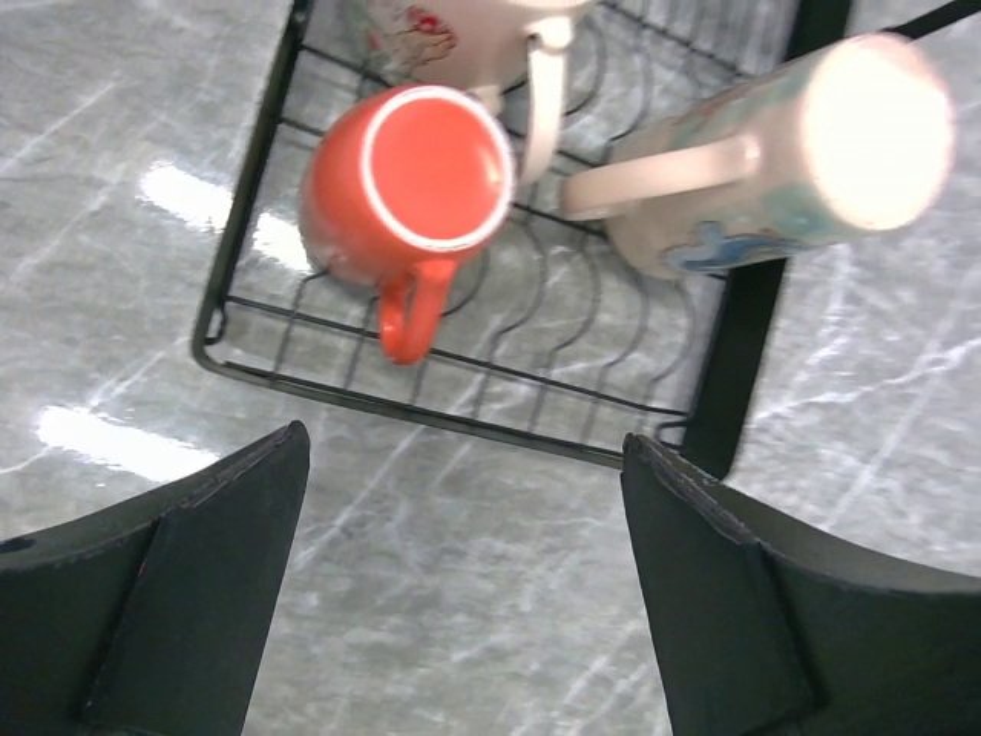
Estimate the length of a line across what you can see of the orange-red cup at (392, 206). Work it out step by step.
Real span ≈ 7.1 cm
Edge pixels: (311, 160), (475, 253)
Span in the image = √((475 - 311)² + (253 - 160)²) = 189 px
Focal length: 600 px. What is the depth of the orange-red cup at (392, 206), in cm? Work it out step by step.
Distance = focal length × real span / span in the image = 600 × 7.1 / 189 = 22.5 cm
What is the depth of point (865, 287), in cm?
45.0
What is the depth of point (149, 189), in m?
0.293
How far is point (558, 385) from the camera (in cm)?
37.1
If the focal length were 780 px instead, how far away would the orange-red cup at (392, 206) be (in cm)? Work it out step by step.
Distance = focal length × real span / span in the image = 780 × 7.1 / 189 = 29.3 cm
